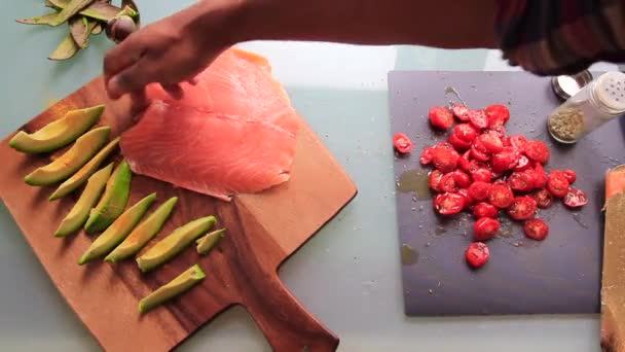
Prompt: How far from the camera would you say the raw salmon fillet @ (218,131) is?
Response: Approximately 36.6 in

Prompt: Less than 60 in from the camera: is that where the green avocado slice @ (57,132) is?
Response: Yep

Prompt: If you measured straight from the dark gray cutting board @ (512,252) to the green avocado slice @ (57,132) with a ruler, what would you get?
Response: Approximately 19.3 in

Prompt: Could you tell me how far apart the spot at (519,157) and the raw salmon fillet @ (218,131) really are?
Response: Approximately 12.8 in

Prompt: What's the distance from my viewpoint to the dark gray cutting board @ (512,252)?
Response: Approximately 36.7 in

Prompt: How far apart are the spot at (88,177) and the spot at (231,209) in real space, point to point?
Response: Approximately 5.9 in

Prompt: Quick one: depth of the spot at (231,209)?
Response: Approximately 35.7 in

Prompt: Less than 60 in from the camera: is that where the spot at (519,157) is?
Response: Yep

